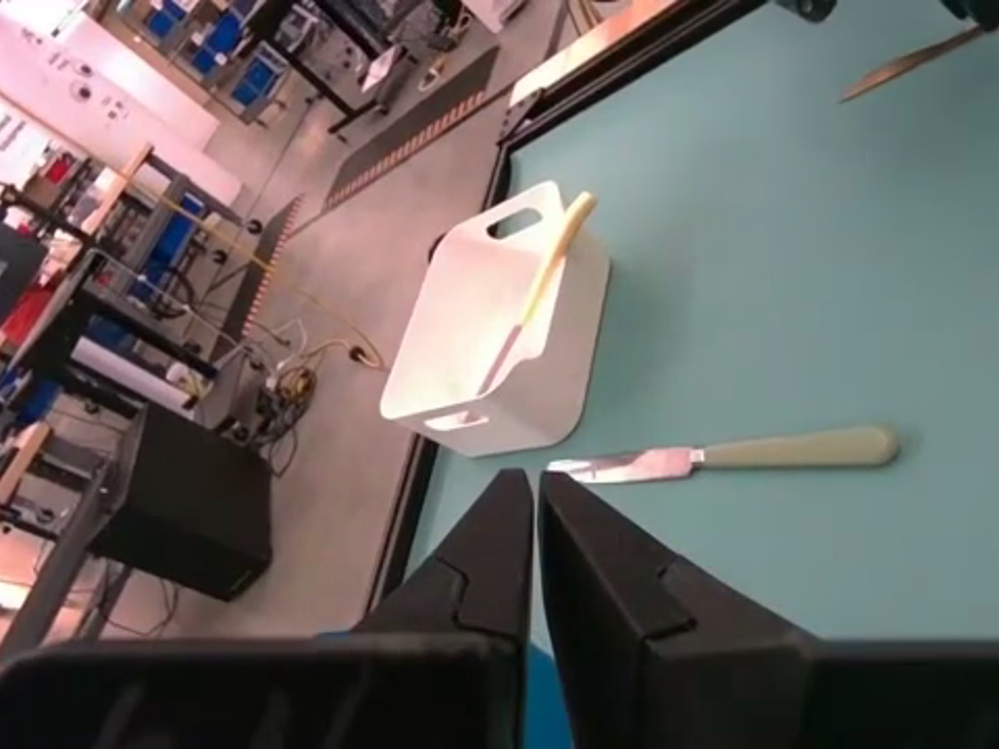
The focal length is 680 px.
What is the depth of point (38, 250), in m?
2.981
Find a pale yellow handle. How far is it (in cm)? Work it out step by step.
Location: (862, 446)
Edge pixels: (704, 451), (897, 445)
Apparent size = sqrt((897 - 704)^2 + (451 - 445)^2) = 193 px
Real size: about 9.5 cm
Depth = focal length * real size / apparent size = 680 * 9.5 / 193 = 33.5 cm
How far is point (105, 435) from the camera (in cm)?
315.1
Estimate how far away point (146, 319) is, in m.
3.423
